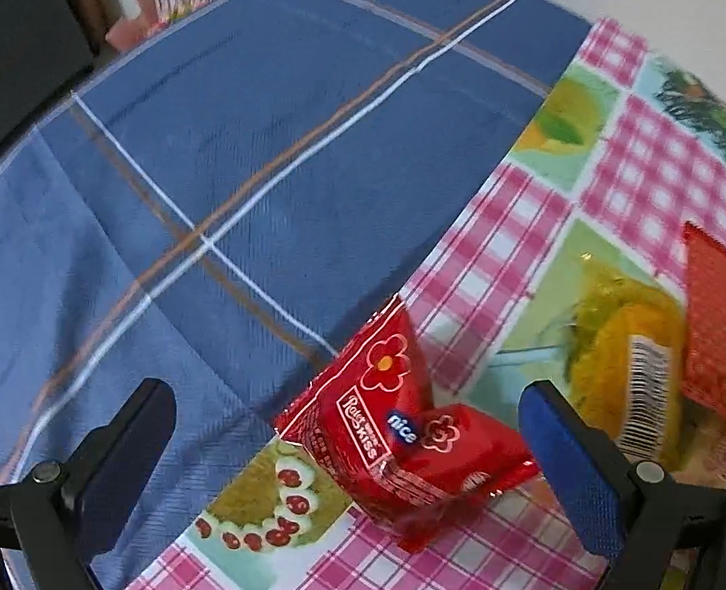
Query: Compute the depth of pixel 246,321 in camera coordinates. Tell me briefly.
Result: Approximately 179 millimetres.
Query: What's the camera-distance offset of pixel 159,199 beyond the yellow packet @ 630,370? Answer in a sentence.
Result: I'd say 75 millimetres.
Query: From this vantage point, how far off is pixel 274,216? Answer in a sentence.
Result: It's about 200 millimetres away.
